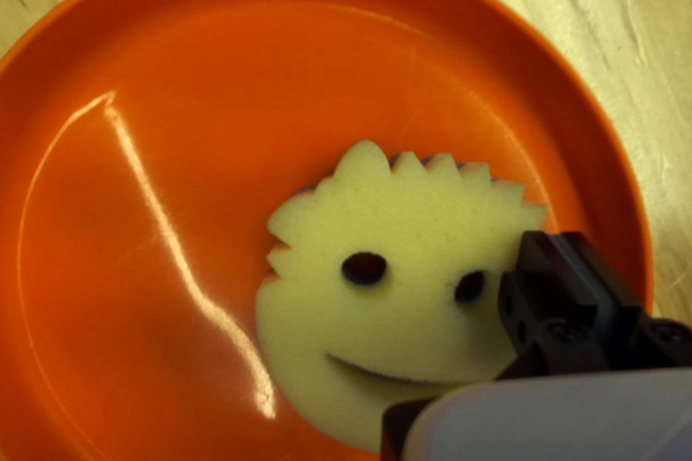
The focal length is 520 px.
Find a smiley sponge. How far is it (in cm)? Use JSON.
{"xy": [393, 222], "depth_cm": 16.4}
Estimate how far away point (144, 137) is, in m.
0.189
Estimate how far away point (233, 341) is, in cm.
20.9
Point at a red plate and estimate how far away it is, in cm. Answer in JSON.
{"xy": [120, 291], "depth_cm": 20.4}
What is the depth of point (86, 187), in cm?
19.4
